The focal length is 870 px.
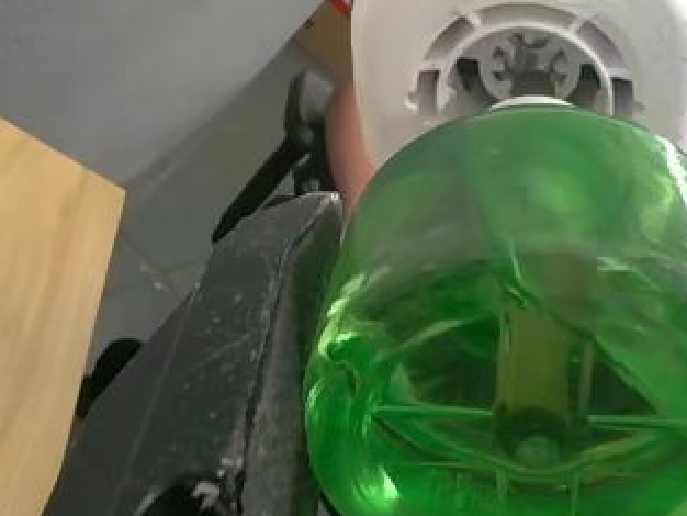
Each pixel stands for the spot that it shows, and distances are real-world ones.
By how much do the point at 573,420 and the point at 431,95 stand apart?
0.201 feet

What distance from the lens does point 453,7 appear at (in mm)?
114

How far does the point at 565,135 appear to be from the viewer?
0.294 feet

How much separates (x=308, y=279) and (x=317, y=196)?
1.3 centimetres

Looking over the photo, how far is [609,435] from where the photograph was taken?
7.8cm

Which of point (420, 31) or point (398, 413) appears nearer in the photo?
point (398, 413)

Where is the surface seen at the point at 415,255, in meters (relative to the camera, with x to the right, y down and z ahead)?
(0.007, 0.000, 0.079)

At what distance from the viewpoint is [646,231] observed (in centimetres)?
7.5

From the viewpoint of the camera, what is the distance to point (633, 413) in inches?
3.01

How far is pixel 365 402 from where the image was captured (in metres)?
0.081

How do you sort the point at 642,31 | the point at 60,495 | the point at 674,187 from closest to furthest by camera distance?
the point at 60,495
the point at 674,187
the point at 642,31

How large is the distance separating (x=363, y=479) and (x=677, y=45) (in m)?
0.070

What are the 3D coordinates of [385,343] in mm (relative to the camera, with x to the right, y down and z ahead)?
(4, 7, 79)

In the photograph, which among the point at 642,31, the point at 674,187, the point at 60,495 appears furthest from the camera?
the point at 642,31

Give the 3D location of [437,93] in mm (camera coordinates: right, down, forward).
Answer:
(13, -24, 124)

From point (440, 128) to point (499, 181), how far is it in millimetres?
16

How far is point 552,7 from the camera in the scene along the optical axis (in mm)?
112

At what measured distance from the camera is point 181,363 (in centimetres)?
7.0

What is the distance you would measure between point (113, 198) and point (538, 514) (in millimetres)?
546

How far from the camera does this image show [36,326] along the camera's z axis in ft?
1.556

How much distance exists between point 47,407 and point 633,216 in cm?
40.8

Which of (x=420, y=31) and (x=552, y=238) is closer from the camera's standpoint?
(x=552, y=238)
